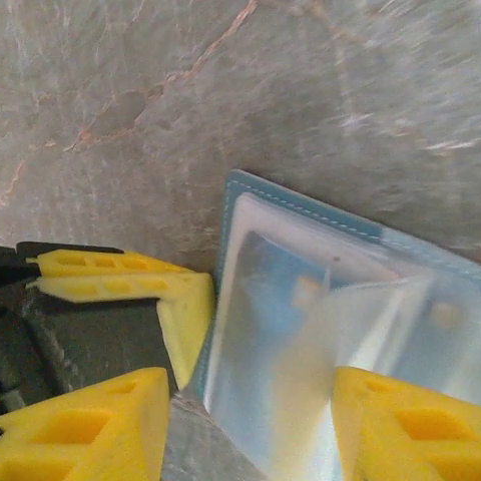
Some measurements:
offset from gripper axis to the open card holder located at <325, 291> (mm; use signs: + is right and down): 23, -6
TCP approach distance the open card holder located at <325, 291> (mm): 30
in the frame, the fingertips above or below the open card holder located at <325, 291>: below
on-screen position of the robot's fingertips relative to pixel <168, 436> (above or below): above
